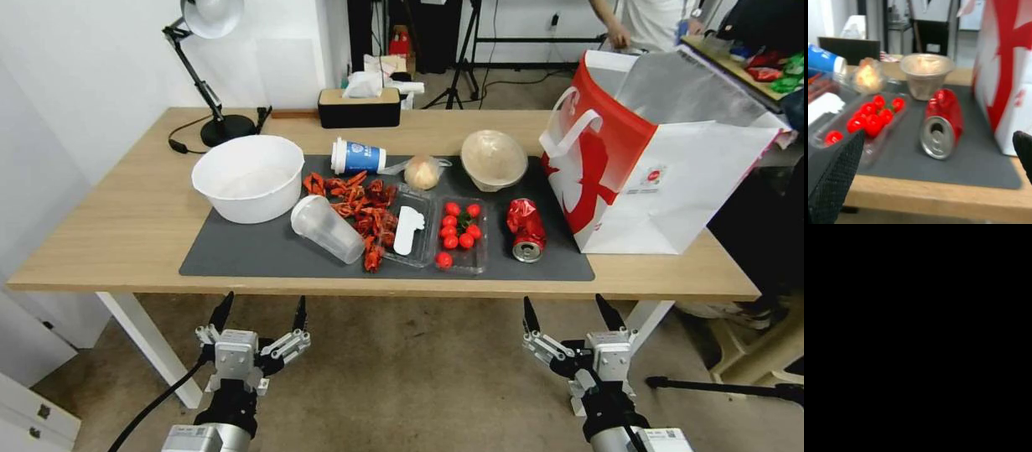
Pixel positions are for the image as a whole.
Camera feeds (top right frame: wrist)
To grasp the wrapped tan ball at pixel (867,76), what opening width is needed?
Just about 80 mm.
